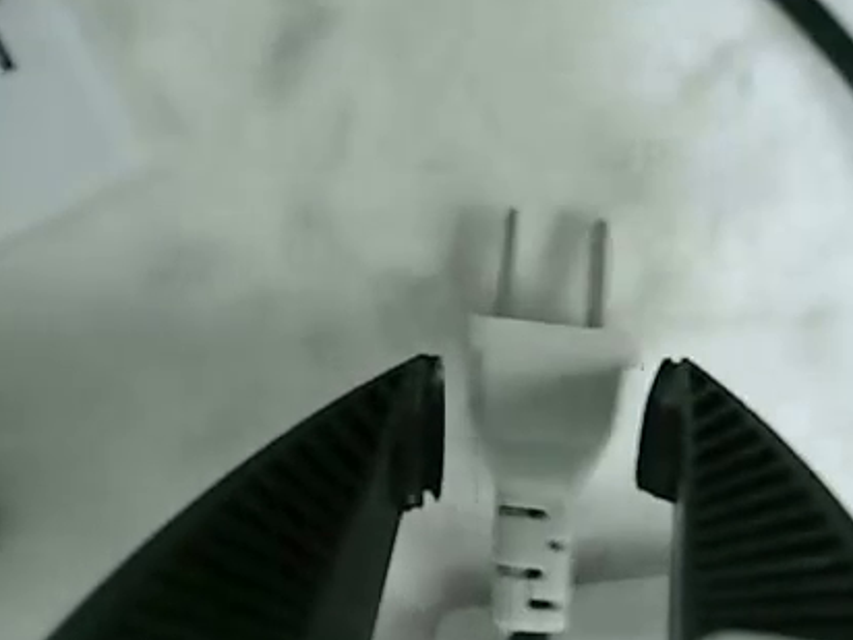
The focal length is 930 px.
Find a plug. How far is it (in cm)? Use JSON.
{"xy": [545, 380], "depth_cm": 14.1}
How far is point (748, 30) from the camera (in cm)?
15.0
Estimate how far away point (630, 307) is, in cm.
15.5
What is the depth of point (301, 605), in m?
0.086
